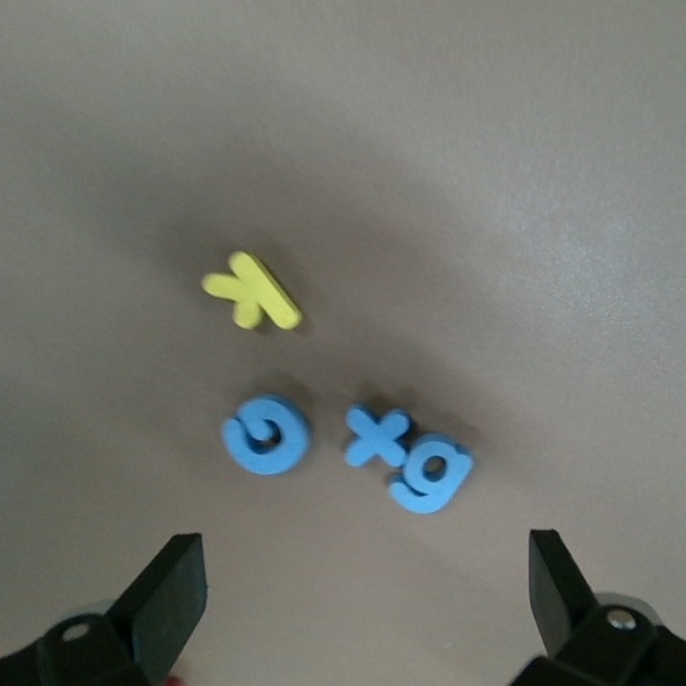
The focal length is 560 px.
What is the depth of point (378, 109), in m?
0.199
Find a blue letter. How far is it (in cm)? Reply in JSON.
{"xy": [265, 436], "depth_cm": 22.1}
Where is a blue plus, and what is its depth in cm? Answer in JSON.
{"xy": [379, 436], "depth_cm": 21.9}
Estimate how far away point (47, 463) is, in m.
0.236
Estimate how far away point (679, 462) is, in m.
0.221
